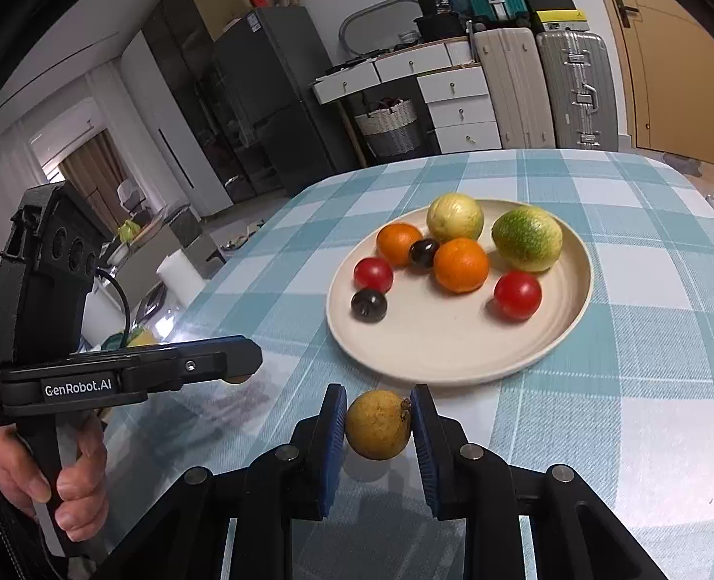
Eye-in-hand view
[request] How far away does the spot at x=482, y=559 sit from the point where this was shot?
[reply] The camera is 4 centimeters from the spot at x=482, y=559.
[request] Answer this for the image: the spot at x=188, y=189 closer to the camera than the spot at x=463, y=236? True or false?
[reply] false
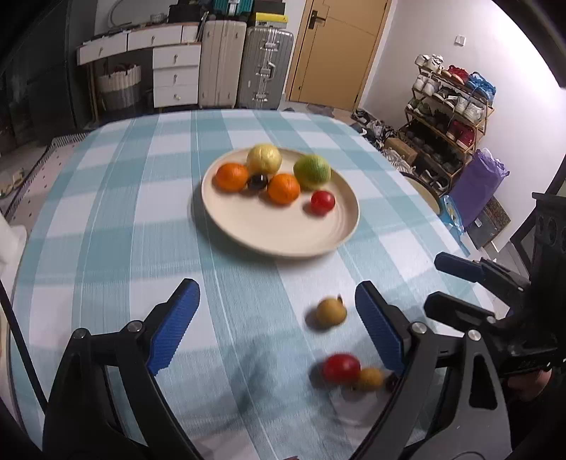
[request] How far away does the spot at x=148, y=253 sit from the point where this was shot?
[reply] The camera is 21 centimeters from the spot at x=148, y=253.
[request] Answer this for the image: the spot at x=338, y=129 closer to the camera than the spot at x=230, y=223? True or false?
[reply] false
